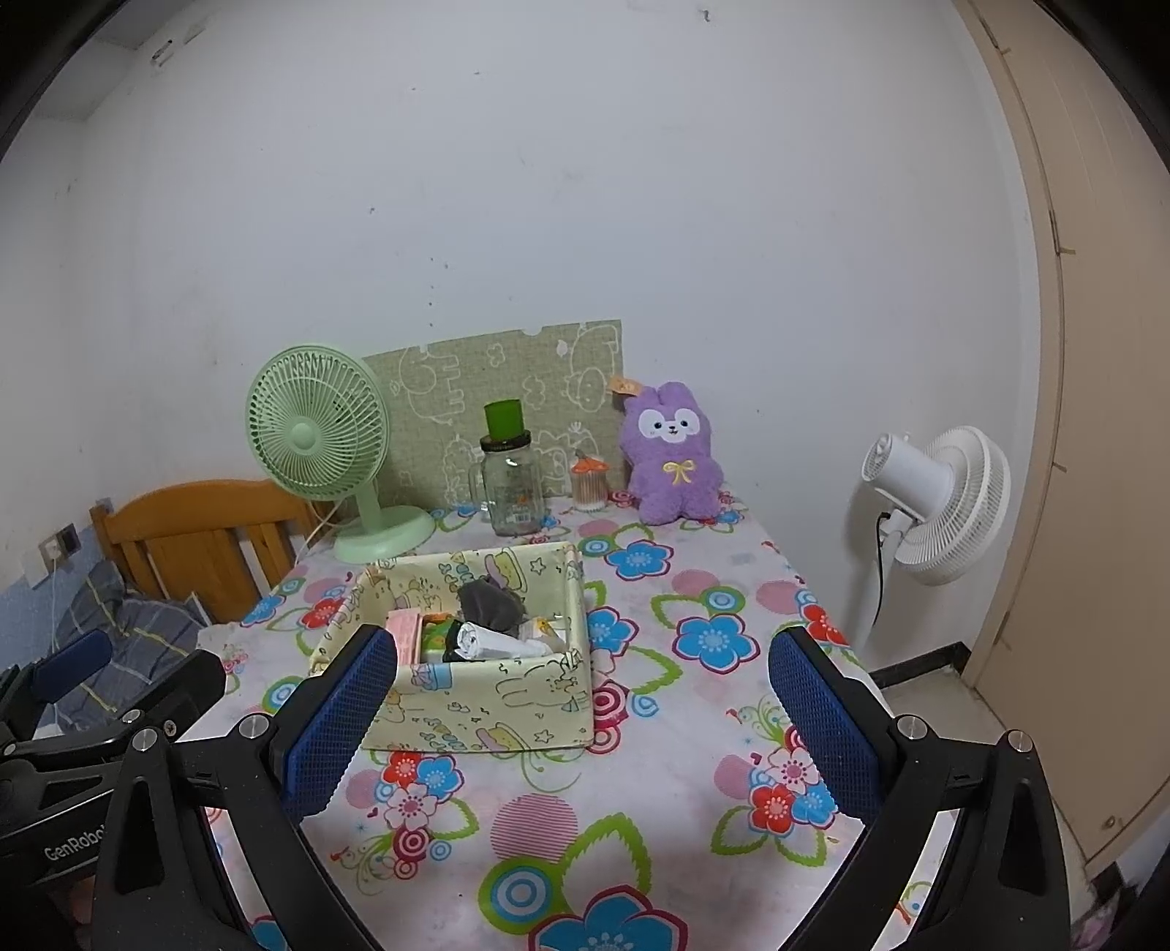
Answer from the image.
**If a vertical crop line were drawn between the green lid and the green desk fan at pixel [319, 421], which side, left or right, should you keep to retain the green desk fan at pixel [319, 421]?**
left

**Suppose the purple plush bunny and the white floor fan at pixel [948, 490] swapped positions. From the camera's view, which side of the white floor fan at pixel [948, 490] would the purple plush bunny sit on, right or left?**
right

**Dragging the mouse pointer from the green desk fan at pixel [319, 421] to the white floor fan at pixel [948, 490] in this image, which way would it move, right or left?**
right

